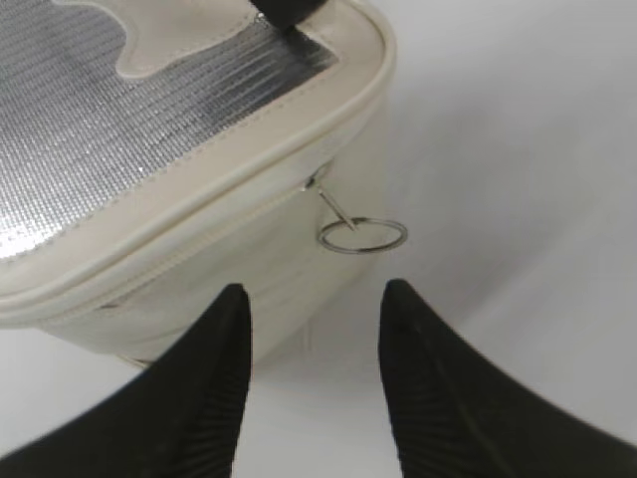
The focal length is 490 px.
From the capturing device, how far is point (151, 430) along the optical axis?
0.065m

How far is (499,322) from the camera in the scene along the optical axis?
209mm

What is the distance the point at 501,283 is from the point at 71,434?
0.621 ft

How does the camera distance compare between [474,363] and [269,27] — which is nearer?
[474,363]

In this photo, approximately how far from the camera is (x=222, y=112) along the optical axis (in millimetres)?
131

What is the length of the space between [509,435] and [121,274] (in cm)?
8.4

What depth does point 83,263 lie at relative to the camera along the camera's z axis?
10.6cm

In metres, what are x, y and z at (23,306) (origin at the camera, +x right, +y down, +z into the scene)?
(-0.063, 0.018, 0.104)

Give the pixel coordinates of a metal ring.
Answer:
(362, 235)

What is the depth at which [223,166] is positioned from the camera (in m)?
0.118

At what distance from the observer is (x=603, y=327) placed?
201 mm

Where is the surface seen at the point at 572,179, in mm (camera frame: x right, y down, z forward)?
(118, -19, 231)

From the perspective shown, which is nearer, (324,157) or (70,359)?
(324,157)

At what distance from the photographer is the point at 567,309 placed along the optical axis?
0.206 metres

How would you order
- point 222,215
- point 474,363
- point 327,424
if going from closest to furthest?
1. point 474,363
2. point 222,215
3. point 327,424

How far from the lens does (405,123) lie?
0.864 feet

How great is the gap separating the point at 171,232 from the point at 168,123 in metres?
0.035

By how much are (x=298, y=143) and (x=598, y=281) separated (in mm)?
158
